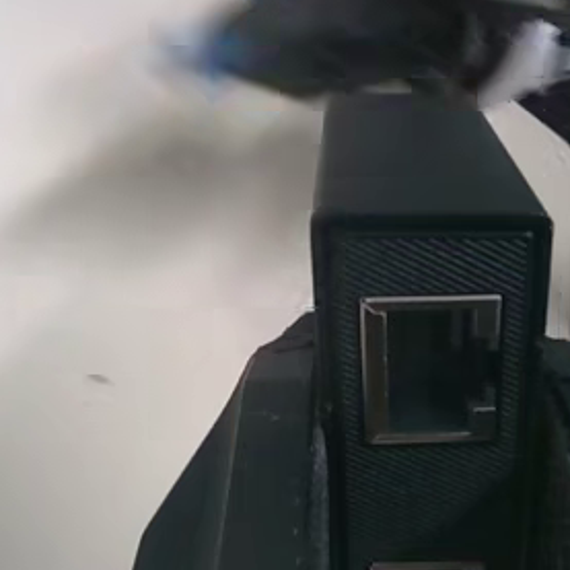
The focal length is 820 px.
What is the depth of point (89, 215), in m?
0.274
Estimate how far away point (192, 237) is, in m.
0.300
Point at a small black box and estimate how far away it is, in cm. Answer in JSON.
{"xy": [431, 225], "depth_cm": 7.2}
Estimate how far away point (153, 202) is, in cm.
30.0
